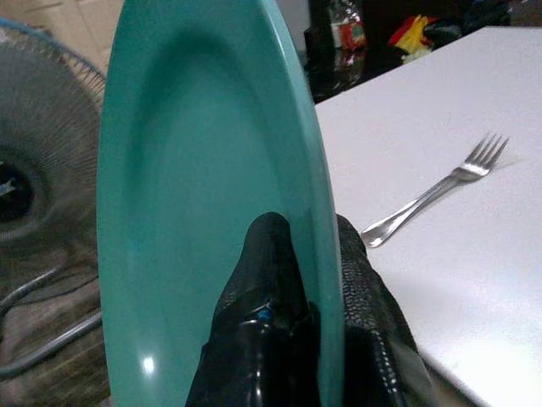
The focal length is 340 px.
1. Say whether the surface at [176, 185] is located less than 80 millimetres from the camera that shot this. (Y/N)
N
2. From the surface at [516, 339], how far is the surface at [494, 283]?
45 millimetres
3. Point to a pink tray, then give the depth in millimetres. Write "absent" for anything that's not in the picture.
absent
